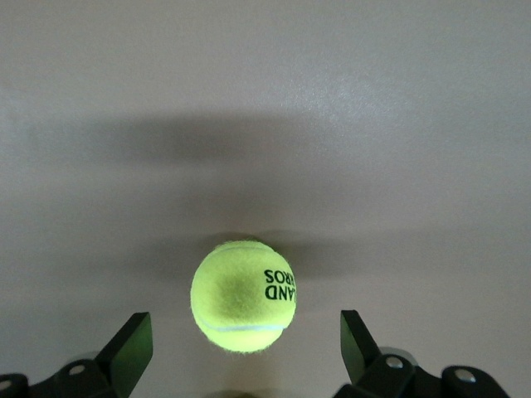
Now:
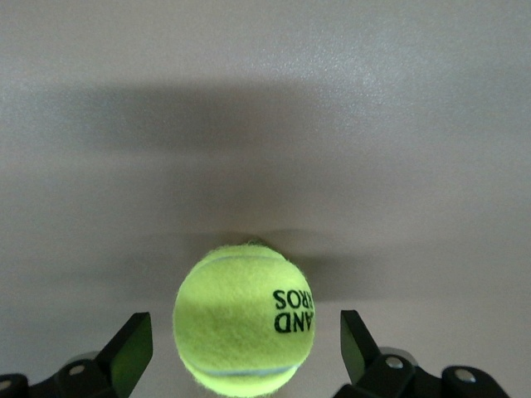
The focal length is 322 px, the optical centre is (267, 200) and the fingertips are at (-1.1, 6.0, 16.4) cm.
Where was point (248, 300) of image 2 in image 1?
[246, 276]
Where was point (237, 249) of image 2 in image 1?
[238, 243]
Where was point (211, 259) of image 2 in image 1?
[219, 250]
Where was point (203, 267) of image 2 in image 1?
[214, 255]
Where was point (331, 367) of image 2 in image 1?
[317, 342]
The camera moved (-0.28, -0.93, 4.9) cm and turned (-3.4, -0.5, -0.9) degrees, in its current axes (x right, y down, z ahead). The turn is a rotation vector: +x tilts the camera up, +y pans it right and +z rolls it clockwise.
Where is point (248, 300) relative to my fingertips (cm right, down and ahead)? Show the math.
In image 1: (246, 276)
Lens distortion: small
With the camera's turn undone = (246, 276) rotated by (3.4, 0.5, 0.9) degrees = (248, 256)
Disparity in y = 256 − 300 = -44 px
Pixels from centre = 256 − 200 = 56 px
Depth = (focal length × move down − pixels from centre × move ahead) ÷ disparity = (322 × (-0.93) − 56 × 4.9) ÷ (-44) = (-299.46 − 274.4) ÷ (-44) = -573.86 ÷ (-44) = 13.0 cm
Right of the camera = (x − centre x) × depth ÷ focal length = (248 − 267) × 13.0 ÷ 322 = -0.8 cm
Down from the camera = (y − centre y) × depth ÷ focal length = (300 − 200) × 13.0 ÷ 322 = 4.0 cm
Offset = (right, down, depth) − fingertips = (-0.8, 4.0, 13.0) − (-1.1, 6.0, 16.4) = (0.3, -2.0, -3.4) cm
Between the fingers? no
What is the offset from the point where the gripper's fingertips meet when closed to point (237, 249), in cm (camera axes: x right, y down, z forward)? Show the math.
In image 1: (238, 243)
Lens distortion: small
With the camera's turn undone = (238, 243) rotated by (3.4, 0.5, 0.9) degrees = (240, 223)
Disparity in y = 223 − 249 = -26 px
Pixels from centre = 223 − 200 = 23 px
Depth = (focal length × move down − pixels from centre × move ahead) ÷ disparity = (322 × (-0.93) − 23 × 4.9) ÷ (-26) = (-299.46 − 112.7) ÷ (-26) = -412.16 ÷ (-26) = 15.9 cm
Right of the camera = (x − centre x) × depth ÷ focal length = (237 − 267) × 15.9 ÷ 322 = -1.5 cm
Down from the camera = (y − centre y) × depth ÷ focal length = (249 − 200) × 15.9 ÷ 322 = 2.4 cm
Offset = (right, down, depth) − fingertips = (-1.5, 2.4, 15.9) − (-1.1, 6.0, 16.4) = (-0.4, -3.6, -0.5) cm
Between the fingers? no
